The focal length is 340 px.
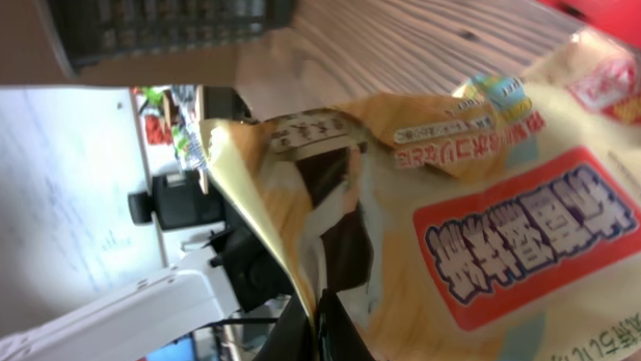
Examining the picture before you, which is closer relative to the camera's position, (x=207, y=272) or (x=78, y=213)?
(x=207, y=272)

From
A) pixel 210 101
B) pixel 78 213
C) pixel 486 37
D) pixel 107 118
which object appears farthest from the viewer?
pixel 78 213

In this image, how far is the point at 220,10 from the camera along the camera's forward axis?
41.7cm

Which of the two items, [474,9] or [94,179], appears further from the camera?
[94,179]

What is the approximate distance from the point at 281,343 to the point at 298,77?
45.4 cm

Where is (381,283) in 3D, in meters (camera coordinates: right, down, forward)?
(0.021, 0.035, 0.116)

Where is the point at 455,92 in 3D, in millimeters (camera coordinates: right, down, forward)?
(101, -66, 253)

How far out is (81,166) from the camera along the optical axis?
217.3cm

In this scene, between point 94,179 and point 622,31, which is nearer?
point 622,31

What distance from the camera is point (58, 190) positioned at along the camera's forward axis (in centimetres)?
218.2

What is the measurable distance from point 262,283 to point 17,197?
2.622m

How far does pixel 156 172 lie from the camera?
2343mm

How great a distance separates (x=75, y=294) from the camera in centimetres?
254.2

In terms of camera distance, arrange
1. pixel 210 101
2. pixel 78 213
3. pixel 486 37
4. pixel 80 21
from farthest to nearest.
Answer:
pixel 78 213
pixel 210 101
pixel 80 21
pixel 486 37

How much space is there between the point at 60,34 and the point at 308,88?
0.280 m

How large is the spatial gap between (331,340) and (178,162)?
2335 millimetres

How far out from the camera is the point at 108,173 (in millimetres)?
2263

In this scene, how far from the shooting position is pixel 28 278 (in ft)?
7.725

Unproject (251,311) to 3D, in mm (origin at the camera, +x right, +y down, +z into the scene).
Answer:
(-60, 114, 292)

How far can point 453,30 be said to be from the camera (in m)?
0.246

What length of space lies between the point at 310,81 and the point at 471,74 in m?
0.250

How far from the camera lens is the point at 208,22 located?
419 mm

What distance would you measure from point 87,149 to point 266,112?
6.821 ft
